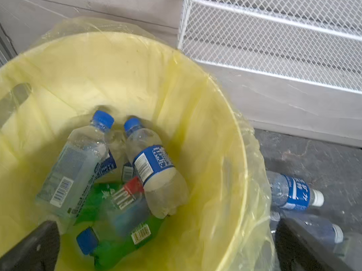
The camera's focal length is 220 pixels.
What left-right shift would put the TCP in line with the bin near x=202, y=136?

0.048 meters right

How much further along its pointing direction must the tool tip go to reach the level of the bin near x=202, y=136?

0.185 meters

